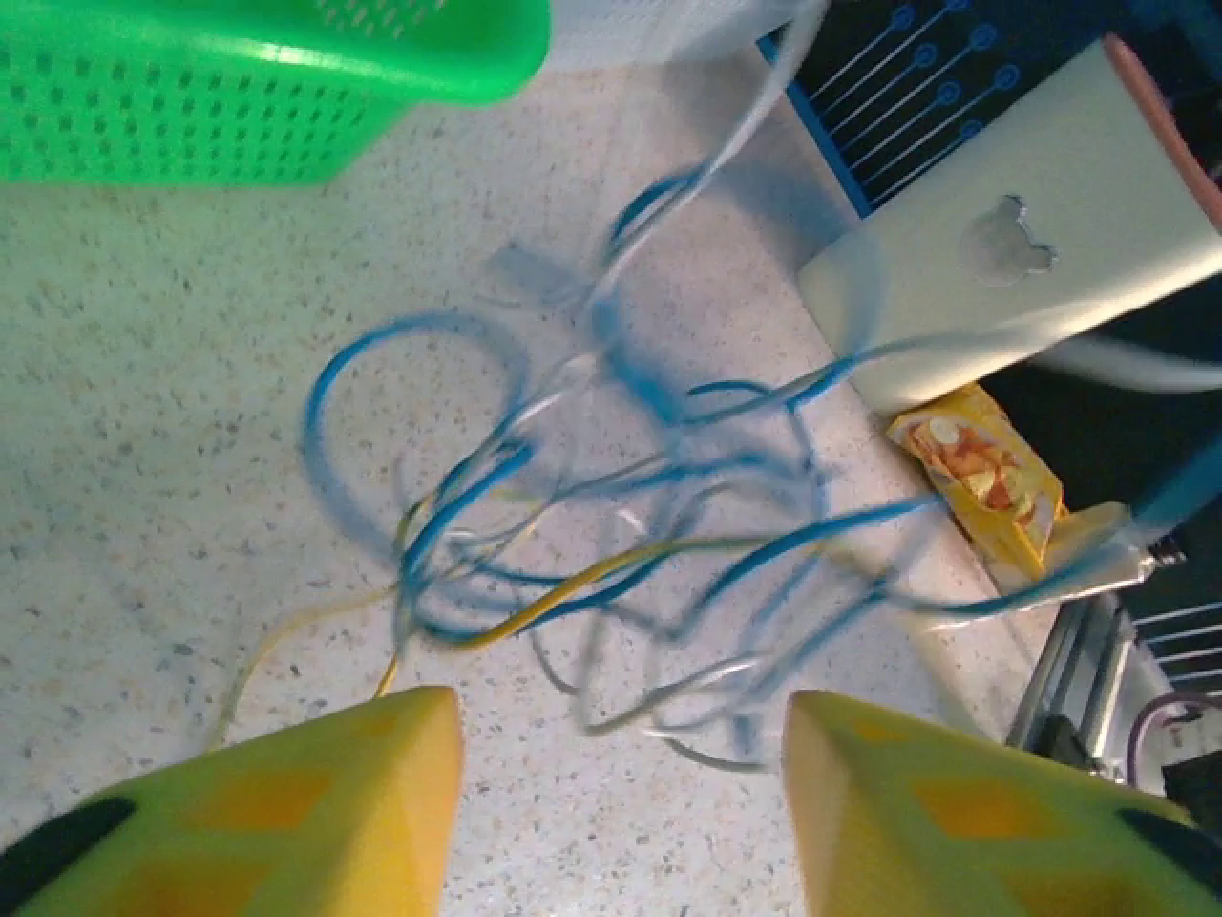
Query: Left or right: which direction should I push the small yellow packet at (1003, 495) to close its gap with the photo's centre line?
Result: Left.
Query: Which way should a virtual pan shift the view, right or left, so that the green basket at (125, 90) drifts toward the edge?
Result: Right.
